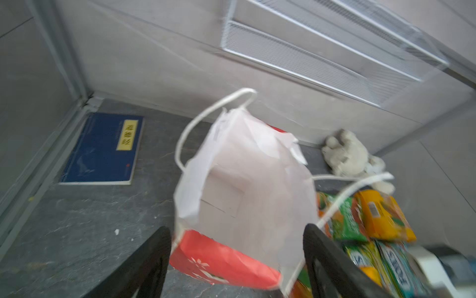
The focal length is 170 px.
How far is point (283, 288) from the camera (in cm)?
16.3
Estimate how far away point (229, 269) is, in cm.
16.6
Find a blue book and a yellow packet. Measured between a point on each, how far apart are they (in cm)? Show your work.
Blue book: at (101, 163), depth ≈ 38.5 cm
Yellow packet: at (385, 224), depth ≈ 52.4 cm
Offset across the image ≈ 80.4 cm
Depth offset = 52.4 - 38.5 = 13.9 cm
Straight-line distance = sqrt(offset across the image^2 + depth offset^2) = sqrt(80.4^2 + 13.9^2) = 81.6 cm
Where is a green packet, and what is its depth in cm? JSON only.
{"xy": [364, 255], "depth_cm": 47.4}
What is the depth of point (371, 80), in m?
0.47
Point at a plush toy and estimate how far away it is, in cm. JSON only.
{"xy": [349, 160], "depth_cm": 59.8}
